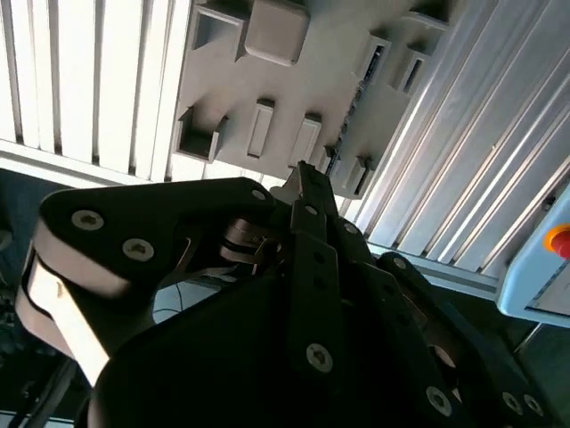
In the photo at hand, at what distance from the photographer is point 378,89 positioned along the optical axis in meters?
0.324

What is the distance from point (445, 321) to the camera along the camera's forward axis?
0.107 m

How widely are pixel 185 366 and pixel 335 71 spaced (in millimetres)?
305

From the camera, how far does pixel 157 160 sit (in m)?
0.379

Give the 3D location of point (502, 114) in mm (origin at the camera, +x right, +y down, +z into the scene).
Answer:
(212, -93, 338)

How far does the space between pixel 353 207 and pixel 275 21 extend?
0.841ft

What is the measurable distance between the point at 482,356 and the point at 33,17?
1.328ft

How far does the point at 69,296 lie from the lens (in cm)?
7.2

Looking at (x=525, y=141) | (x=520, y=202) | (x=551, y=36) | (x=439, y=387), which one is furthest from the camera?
(x=520, y=202)

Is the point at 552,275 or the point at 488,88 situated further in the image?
the point at 552,275

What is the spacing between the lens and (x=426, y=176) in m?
0.376

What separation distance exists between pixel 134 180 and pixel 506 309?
1.534 feet

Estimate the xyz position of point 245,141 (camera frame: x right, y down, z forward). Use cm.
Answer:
(-3.9, -7.0, 35.6)

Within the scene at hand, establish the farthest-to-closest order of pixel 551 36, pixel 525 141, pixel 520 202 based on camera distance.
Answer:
pixel 520 202 → pixel 525 141 → pixel 551 36

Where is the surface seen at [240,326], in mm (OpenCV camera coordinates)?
(-9, 24, 74)

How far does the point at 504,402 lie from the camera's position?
8.3 centimetres

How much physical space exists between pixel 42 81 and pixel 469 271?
0.523 m

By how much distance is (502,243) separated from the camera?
0.421m

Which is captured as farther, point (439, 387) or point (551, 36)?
point (551, 36)

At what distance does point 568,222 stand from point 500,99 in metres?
0.148

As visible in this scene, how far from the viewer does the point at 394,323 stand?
0.281 ft

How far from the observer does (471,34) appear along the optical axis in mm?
302

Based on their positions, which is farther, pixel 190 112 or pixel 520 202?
pixel 520 202
